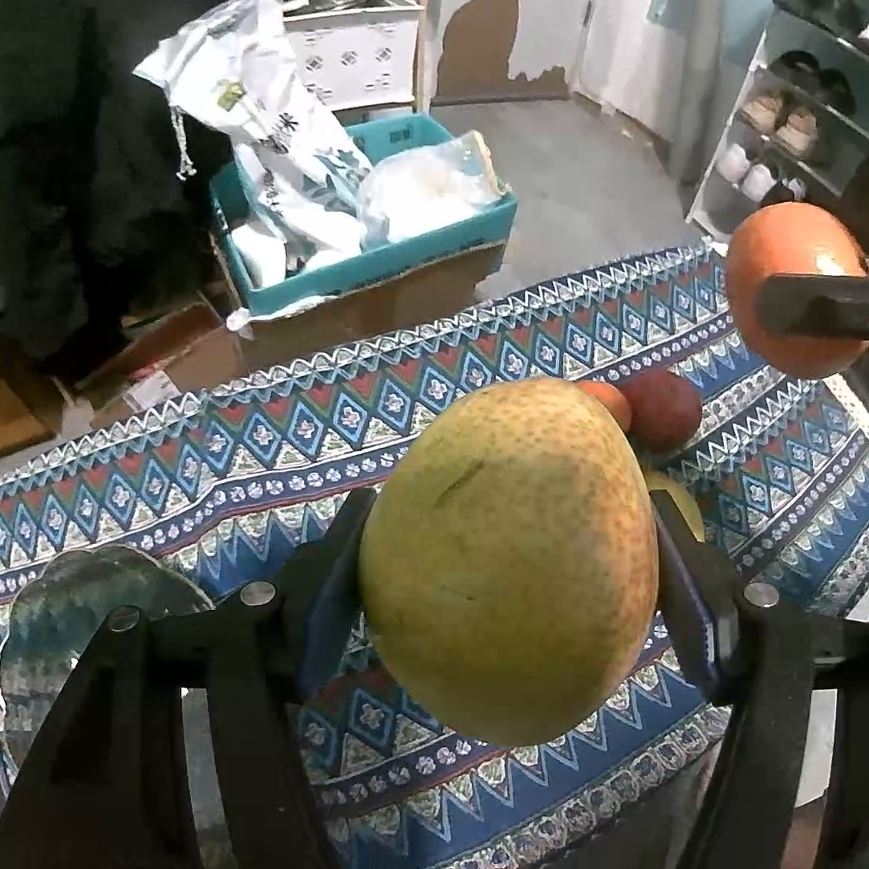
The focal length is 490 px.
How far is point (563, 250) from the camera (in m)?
1.140
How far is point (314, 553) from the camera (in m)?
0.083
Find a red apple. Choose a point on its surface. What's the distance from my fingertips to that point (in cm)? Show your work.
Where the fingertips would meet: at (505, 495), depth ≈ 13.1 cm
Red apple: at (663, 405), depth ≈ 37.1 cm
Ahead = object depth - fingertip depth = 37.1 - 13.1 = 24.0 cm
Right of the fingertips ≈ 12.4 cm
Down from the fingertips ≈ -0.5 cm
Total distance = √(ahead² + right² + down²) = √(24.0² + 12.4² + (-0.5)²) = 27.0 cm
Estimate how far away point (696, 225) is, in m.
1.324
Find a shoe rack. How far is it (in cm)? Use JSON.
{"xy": [806, 99], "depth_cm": 86.6}
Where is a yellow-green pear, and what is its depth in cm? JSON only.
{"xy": [501, 558], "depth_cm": 7.1}
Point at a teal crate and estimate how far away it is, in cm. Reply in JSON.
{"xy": [381, 245], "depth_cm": 55.0}
